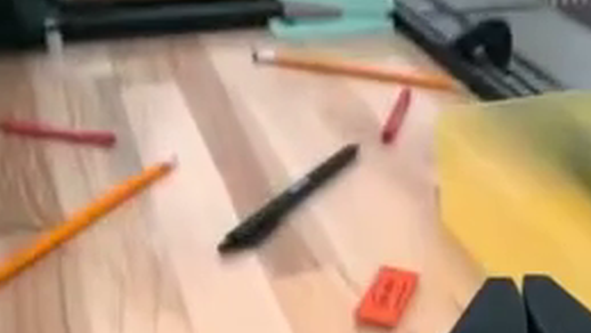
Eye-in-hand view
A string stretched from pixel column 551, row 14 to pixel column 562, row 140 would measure 3.096 m.
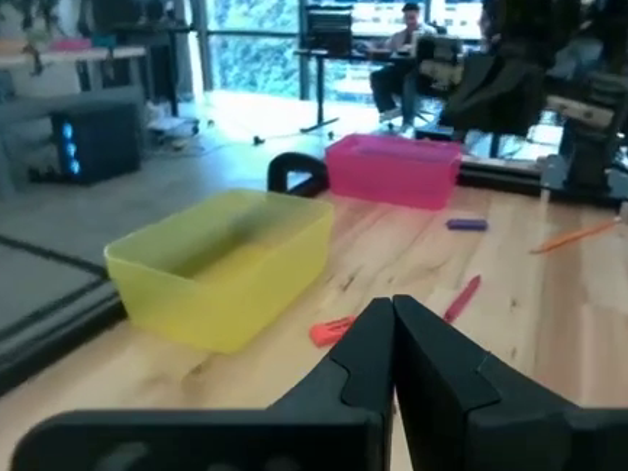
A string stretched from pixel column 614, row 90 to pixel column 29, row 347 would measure 0.464 m.
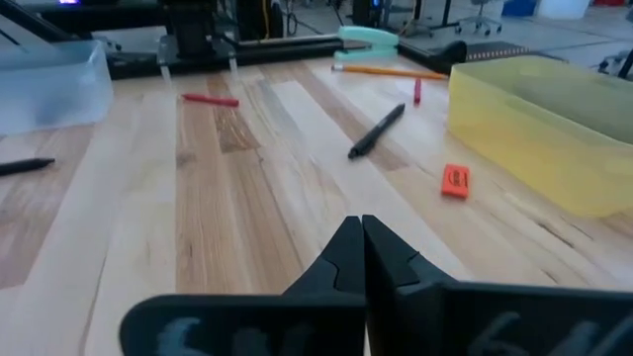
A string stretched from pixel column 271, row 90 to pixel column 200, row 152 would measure 0.181 m.
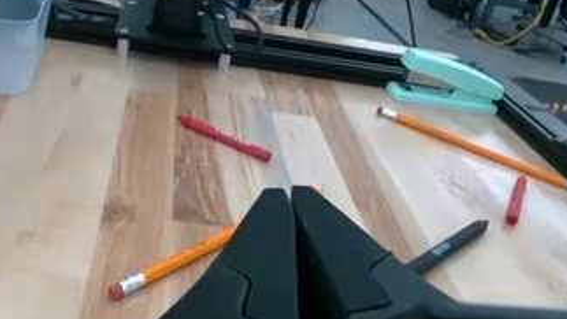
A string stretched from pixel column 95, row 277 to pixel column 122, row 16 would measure 0.376 m.
